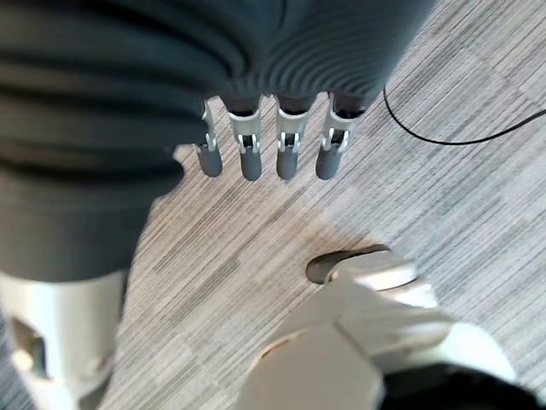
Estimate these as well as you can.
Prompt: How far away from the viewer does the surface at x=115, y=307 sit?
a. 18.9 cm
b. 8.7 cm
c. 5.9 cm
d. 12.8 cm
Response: b

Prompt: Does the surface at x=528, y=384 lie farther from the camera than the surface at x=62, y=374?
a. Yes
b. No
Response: a

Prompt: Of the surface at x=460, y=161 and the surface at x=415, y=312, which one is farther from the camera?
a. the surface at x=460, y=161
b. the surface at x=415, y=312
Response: a

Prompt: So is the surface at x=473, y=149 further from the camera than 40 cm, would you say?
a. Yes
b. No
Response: a

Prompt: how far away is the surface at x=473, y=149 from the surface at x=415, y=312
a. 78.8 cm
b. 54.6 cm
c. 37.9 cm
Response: b

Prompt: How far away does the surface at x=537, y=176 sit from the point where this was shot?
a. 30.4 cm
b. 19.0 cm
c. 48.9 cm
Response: c

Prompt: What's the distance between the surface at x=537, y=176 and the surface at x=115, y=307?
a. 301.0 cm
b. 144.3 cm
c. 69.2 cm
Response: c

